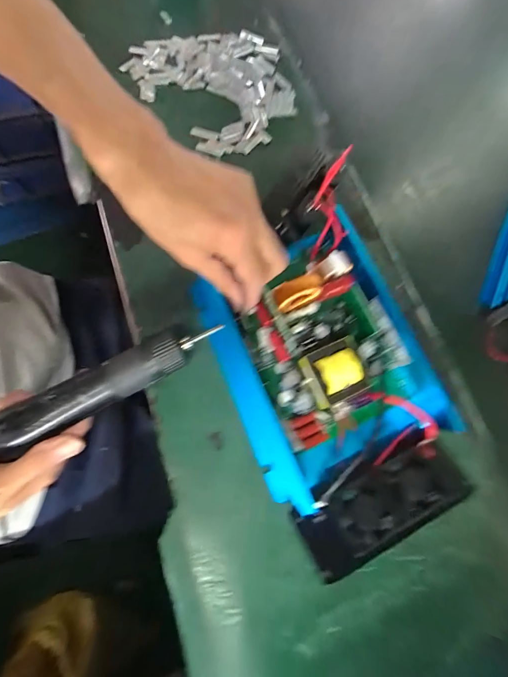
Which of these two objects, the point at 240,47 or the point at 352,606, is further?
the point at 240,47

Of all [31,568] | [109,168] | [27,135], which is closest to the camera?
[109,168]

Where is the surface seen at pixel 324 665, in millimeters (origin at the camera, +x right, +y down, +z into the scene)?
(52, 238, 244)

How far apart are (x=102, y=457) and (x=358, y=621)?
0.311 meters

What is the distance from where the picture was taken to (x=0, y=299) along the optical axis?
365 millimetres

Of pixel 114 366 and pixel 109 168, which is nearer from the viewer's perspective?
pixel 109 168

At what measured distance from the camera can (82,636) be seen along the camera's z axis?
750 mm

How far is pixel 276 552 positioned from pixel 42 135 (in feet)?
2.952

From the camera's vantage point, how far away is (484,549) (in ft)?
0.881

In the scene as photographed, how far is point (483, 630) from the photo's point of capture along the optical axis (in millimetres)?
256

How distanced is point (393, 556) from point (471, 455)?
112mm

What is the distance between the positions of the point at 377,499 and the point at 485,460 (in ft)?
0.433

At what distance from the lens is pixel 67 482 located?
0.381 meters

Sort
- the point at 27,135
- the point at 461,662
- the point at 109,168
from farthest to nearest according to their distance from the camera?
the point at 27,135
the point at 461,662
the point at 109,168

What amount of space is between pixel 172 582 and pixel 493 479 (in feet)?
0.948

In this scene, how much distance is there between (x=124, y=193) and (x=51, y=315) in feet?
0.904

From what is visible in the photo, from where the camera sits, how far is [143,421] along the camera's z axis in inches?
17.91

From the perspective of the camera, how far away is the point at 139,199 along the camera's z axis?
0.645 ft

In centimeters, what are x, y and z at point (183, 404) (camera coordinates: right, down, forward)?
(-6.3, 5.7, 28.8)

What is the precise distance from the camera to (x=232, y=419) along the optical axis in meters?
0.281

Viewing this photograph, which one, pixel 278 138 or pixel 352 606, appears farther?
pixel 278 138

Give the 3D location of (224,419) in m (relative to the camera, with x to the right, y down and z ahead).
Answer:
(-0.025, 0.069, 0.281)

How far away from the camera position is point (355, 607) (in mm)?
255
